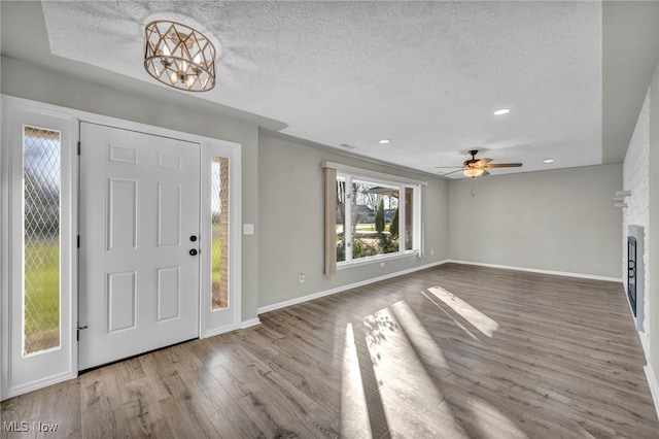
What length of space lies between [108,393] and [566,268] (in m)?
8.16

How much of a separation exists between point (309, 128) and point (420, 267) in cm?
492

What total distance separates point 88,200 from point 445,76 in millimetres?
3175

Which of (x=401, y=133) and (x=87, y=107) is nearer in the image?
(x=87, y=107)

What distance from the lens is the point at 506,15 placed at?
1.60 metres

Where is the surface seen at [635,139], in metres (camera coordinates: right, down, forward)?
(3.92, -1.02, 3.64)

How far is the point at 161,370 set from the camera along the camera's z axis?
2457 mm

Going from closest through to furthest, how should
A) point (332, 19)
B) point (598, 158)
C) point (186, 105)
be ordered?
point (332, 19) < point (186, 105) < point (598, 158)

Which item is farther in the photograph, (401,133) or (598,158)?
(598,158)

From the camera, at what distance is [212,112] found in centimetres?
313

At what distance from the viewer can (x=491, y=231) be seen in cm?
745

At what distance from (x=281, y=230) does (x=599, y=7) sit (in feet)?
12.0

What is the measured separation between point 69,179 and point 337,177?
3582 mm

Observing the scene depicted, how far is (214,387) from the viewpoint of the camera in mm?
2221

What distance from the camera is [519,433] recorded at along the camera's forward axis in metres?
1.76

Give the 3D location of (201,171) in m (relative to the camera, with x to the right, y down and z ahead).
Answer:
(-1.40, -0.52, 3.10)

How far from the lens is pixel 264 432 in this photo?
1.77m

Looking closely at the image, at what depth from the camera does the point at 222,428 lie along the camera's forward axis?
5.93 feet

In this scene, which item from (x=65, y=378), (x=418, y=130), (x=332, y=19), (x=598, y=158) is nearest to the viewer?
(x=332, y=19)

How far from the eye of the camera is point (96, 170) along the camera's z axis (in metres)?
2.48

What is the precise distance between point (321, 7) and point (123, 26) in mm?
1220

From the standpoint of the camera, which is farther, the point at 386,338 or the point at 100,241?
the point at 386,338

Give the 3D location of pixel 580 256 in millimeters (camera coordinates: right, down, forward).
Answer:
(5472, 798, 6203)
